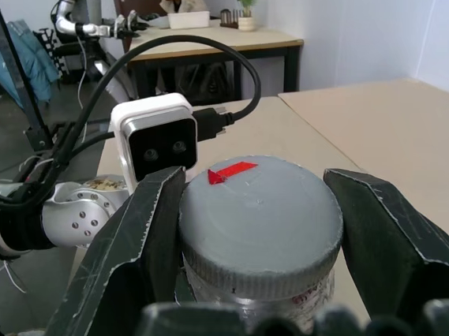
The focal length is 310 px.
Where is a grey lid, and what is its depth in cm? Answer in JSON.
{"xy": [261, 231], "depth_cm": 8.0}
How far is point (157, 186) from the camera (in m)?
0.080
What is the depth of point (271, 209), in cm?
8.6
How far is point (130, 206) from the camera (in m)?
0.072
